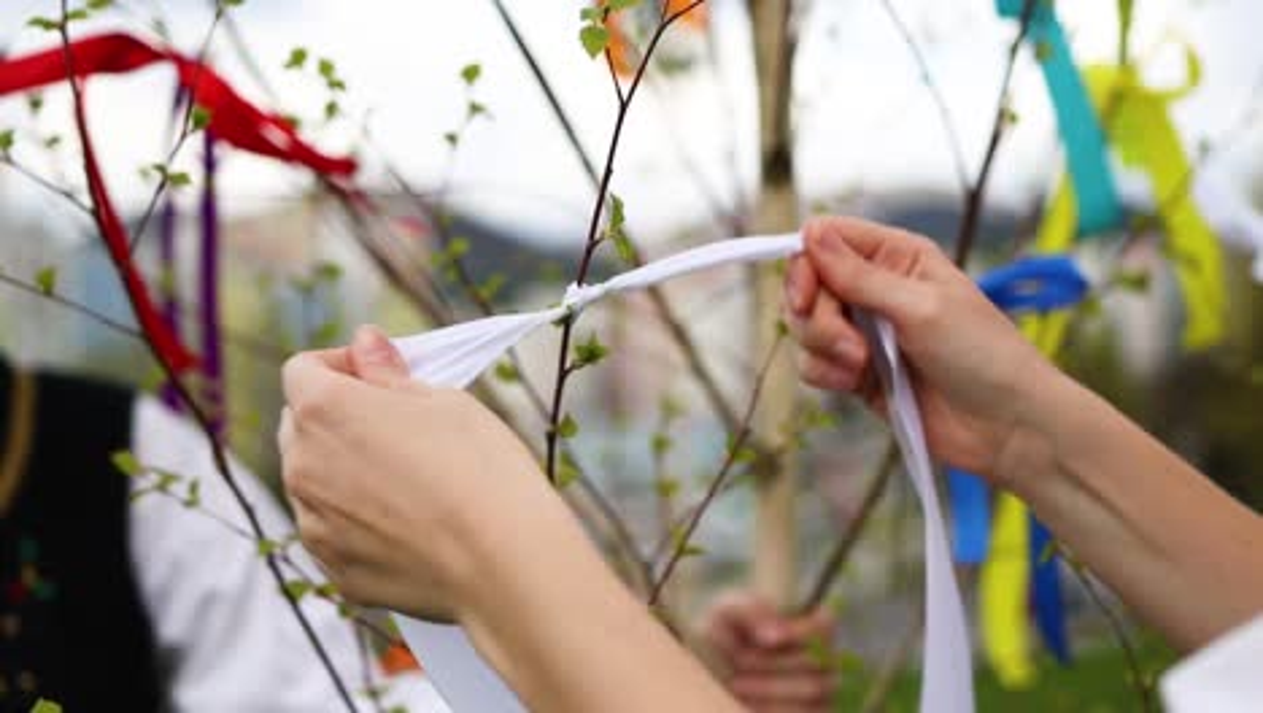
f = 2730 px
Give me the depth of the yellow ribbon at (1169, 190). [m] Just the number.
Answer: 1.51
Which is the more faraway one, the blue ribbon at (1048, 592) or the thin twig at (719, 479)?
Answer: blue ribbon
